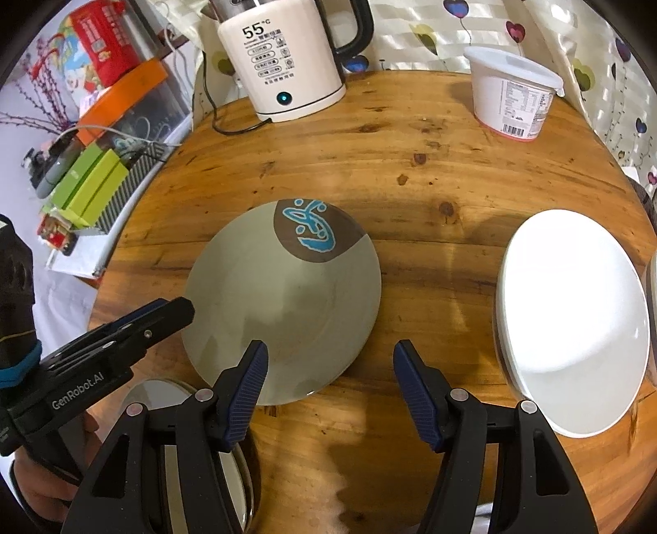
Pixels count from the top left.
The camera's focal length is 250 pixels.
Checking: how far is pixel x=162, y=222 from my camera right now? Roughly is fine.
Approx. 27 centimetres
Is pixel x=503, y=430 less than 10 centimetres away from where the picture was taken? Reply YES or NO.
YES
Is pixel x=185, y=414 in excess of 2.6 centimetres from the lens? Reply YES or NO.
YES
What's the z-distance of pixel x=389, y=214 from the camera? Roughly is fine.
Approx. 19 centimetres
